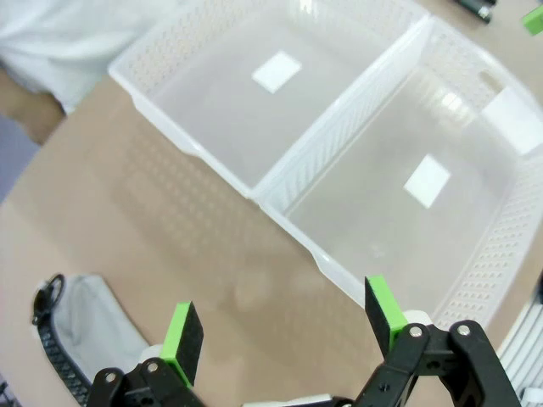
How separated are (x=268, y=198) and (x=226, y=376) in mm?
179

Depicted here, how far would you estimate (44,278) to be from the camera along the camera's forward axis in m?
0.295

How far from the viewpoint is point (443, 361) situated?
0.282 ft

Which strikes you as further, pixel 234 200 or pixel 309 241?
pixel 234 200

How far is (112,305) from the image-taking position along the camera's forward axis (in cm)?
27.9

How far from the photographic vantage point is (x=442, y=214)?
0.292 m

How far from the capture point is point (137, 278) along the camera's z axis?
29.3cm

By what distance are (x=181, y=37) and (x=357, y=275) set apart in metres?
0.319

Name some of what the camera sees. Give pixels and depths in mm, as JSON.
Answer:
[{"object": "pouch", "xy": [89, 326], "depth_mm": 256}]

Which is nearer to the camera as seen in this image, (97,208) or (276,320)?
(276,320)

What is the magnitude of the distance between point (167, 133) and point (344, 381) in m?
0.285

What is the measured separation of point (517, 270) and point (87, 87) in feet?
1.970

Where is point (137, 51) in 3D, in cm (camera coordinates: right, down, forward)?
(-14.4, -16.6, 27.4)

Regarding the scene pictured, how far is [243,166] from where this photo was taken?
12.23 inches

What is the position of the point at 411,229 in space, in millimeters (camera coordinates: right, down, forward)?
(140, 21, 290)

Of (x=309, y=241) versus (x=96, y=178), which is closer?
(x=309, y=241)

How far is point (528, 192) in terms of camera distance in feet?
0.829

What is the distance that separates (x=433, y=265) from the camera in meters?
0.282
